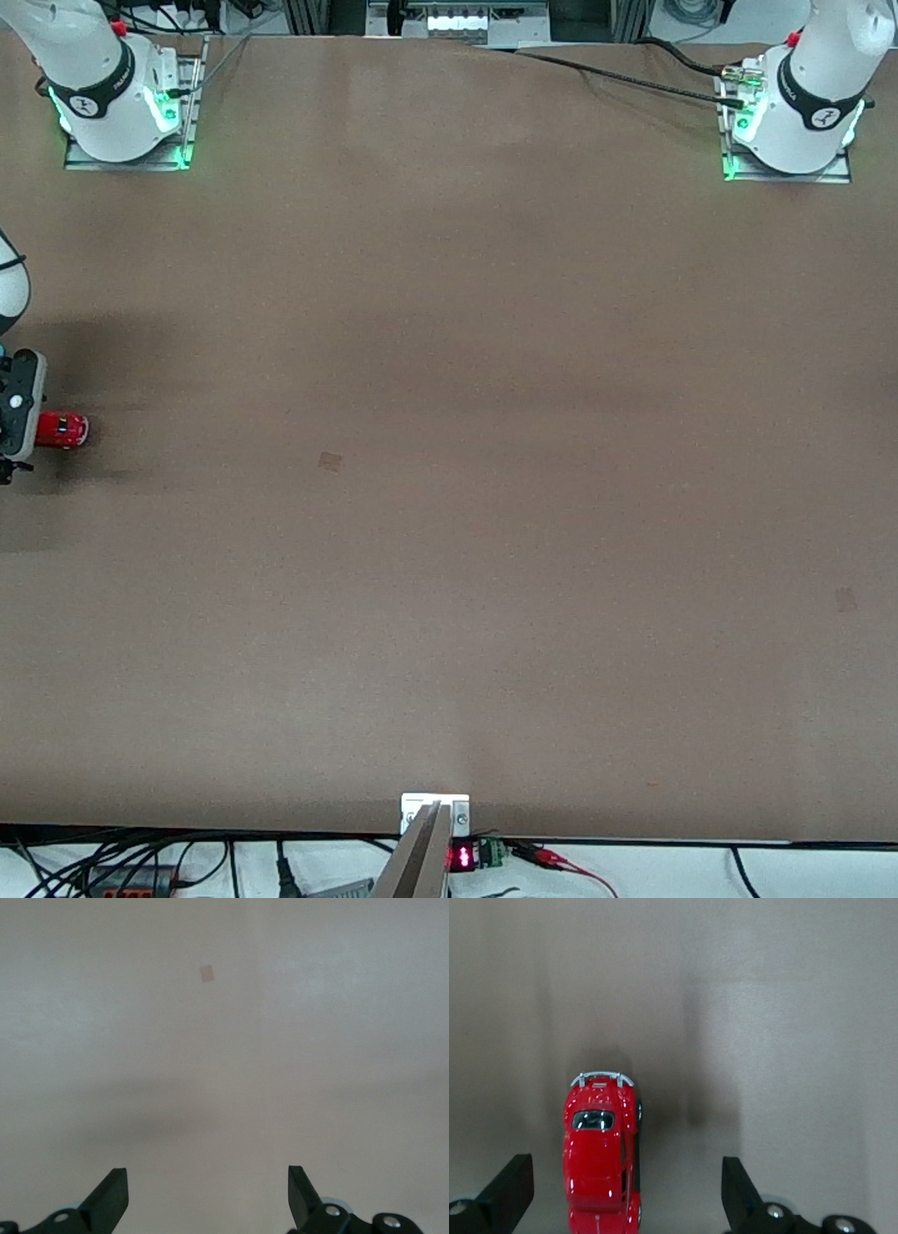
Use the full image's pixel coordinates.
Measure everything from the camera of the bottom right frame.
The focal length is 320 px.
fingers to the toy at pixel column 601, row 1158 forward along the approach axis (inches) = 0.3
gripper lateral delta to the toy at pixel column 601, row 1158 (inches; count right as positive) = -0.6
